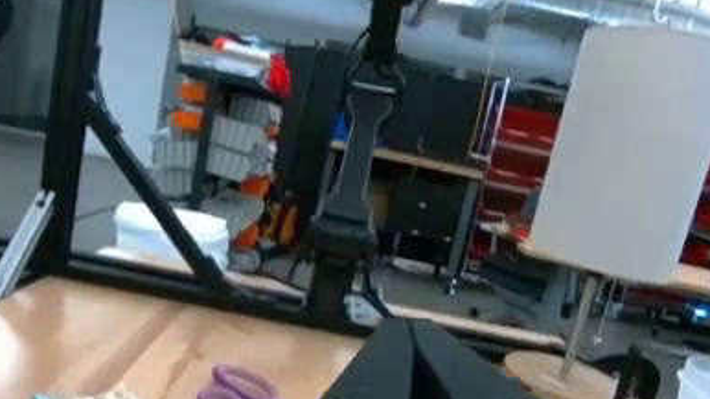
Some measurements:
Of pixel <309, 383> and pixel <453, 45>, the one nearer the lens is pixel <309, 383>.
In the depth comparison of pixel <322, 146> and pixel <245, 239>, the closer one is pixel <245, 239>.
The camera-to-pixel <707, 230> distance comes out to 4.3 meters.
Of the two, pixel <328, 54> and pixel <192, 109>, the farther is pixel <328, 54>.
